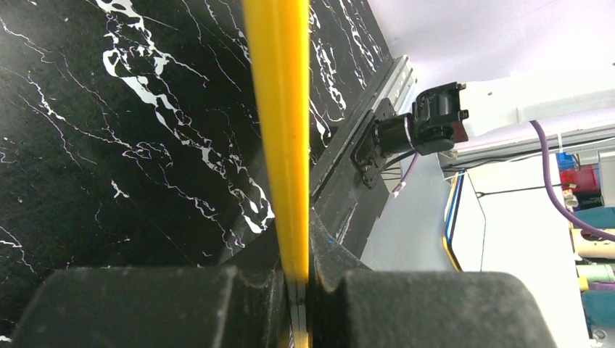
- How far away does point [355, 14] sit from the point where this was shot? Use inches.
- 22.5 inches
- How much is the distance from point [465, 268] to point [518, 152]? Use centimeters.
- 30.8 centimeters
